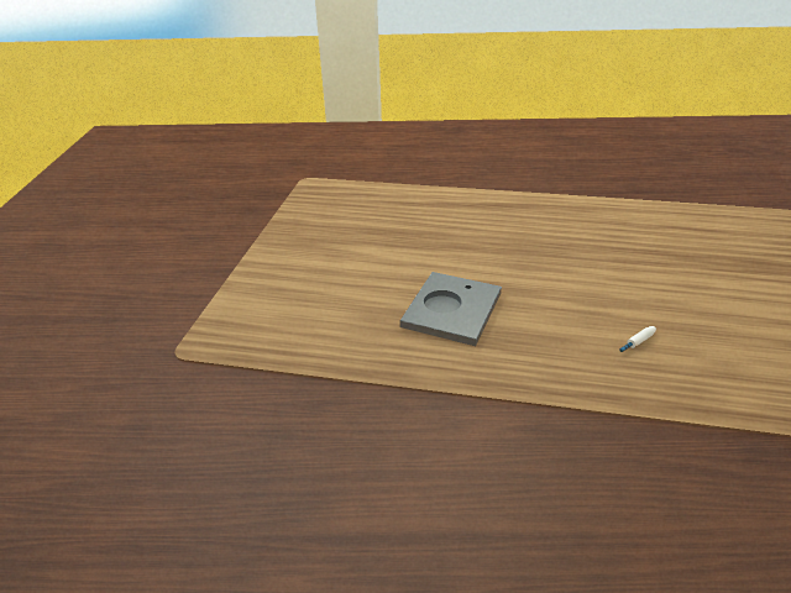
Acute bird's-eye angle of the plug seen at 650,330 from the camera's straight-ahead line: 54°
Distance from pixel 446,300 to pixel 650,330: 17.7 cm
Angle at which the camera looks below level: 36°
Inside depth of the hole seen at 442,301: 0.7 cm
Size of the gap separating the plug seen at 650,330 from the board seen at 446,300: 11.2 cm
